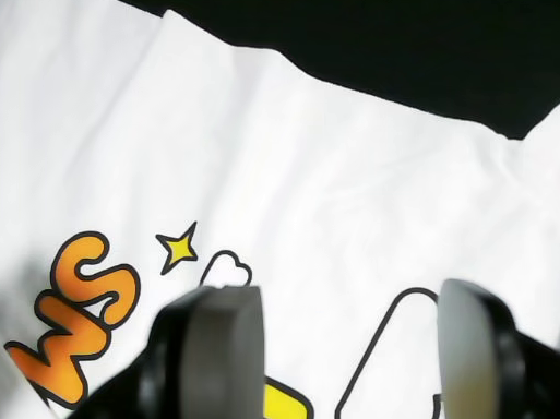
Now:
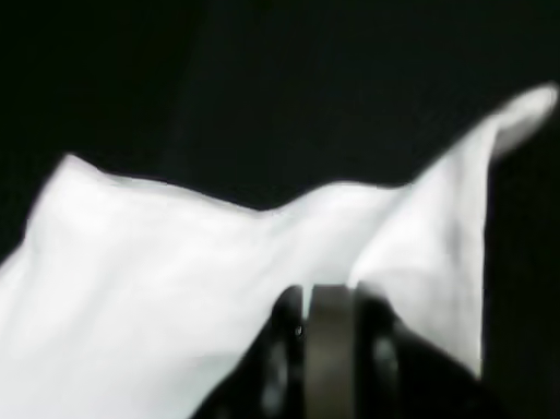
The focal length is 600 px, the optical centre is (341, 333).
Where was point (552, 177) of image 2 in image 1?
out of view
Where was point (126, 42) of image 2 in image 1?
out of view
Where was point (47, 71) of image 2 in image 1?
out of view
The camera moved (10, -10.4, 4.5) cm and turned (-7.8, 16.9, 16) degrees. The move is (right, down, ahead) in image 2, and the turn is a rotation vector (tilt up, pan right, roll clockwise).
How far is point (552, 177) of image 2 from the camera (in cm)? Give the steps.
Same point in image 1: out of view, so can't triangulate
Estimated depth ≈ 18.8 cm
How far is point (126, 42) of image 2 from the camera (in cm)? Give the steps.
Same point in image 1: out of view, so can't triangulate
Estimated depth ≈ 19.3 cm
